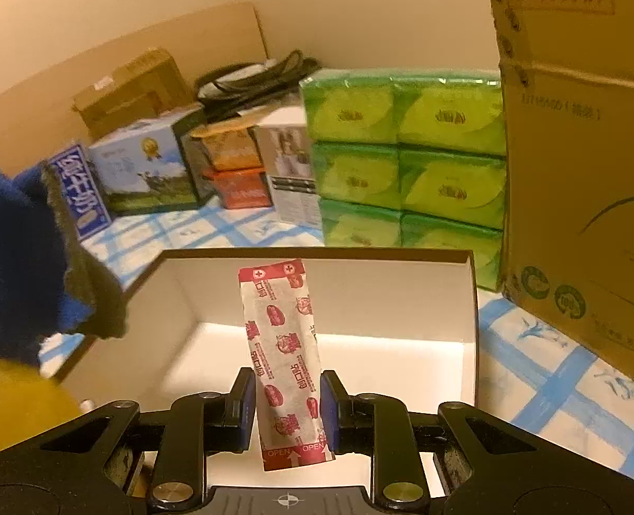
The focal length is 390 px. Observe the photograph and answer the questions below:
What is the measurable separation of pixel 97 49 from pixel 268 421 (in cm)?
168.8

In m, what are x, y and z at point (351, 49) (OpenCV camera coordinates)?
(0.129, -0.717, 1.217)

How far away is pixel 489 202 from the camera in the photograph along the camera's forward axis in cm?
40.0

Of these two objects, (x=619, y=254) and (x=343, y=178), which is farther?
(x=343, y=178)

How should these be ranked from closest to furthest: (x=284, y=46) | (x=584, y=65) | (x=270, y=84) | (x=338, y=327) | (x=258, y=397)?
(x=258, y=397)
(x=584, y=65)
(x=338, y=327)
(x=270, y=84)
(x=284, y=46)

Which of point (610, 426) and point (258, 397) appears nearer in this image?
point (258, 397)

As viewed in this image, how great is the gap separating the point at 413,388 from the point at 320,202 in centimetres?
29.9

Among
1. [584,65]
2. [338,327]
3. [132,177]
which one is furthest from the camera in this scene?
[132,177]

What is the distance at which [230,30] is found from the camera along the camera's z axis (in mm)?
1540

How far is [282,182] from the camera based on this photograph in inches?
24.96

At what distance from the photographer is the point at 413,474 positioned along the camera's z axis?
2.41 inches

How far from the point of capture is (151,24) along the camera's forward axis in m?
1.365

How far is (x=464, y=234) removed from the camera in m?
0.439

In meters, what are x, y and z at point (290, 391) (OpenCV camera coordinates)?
(-0.009, 0.047, 0.133)

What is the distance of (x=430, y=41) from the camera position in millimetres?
946

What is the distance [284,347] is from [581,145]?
0.293m

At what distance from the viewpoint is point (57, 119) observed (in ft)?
4.136

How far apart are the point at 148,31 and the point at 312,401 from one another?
5.648 ft

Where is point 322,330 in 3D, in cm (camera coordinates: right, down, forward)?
(0.6, 8.2, 43.4)

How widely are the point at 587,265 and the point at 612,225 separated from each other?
0.180 feet

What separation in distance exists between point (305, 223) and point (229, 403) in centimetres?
56.8

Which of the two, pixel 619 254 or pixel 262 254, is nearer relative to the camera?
pixel 619 254

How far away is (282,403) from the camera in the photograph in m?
0.131
